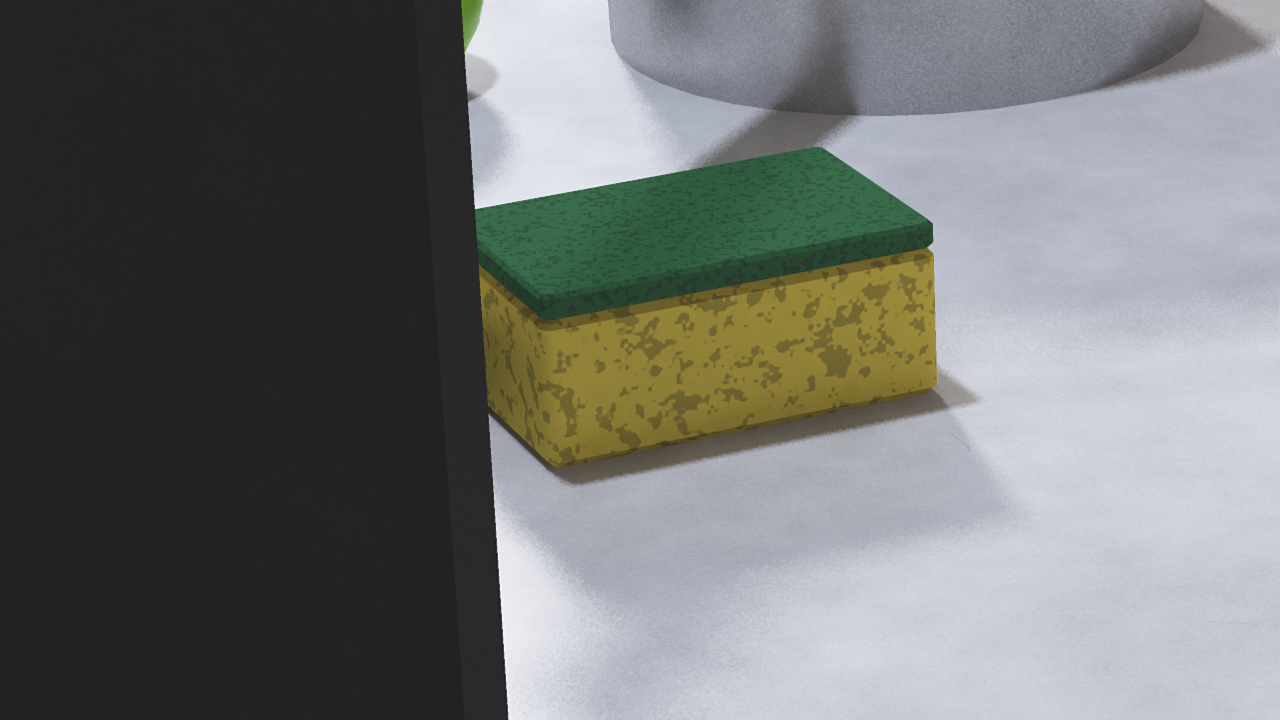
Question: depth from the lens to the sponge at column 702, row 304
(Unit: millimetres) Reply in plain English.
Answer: Looks like 973 millimetres.

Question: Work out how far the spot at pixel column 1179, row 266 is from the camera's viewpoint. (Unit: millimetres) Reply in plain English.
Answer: It's 1071 millimetres away.

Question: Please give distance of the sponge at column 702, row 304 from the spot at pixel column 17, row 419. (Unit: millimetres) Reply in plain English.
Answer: Around 362 millimetres, point to point.

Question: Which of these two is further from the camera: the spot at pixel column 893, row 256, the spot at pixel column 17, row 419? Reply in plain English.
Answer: The spot at pixel column 893, row 256 is more distant.

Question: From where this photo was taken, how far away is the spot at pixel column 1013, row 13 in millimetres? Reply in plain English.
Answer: Approximately 1177 millimetres.

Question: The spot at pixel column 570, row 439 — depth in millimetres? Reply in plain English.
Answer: I'd estimate 971 millimetres.

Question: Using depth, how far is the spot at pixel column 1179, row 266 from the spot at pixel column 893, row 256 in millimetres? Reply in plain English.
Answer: The distance is about 109 millimetres.

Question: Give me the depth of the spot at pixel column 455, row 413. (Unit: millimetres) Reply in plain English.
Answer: The depth is 567 millimetres.

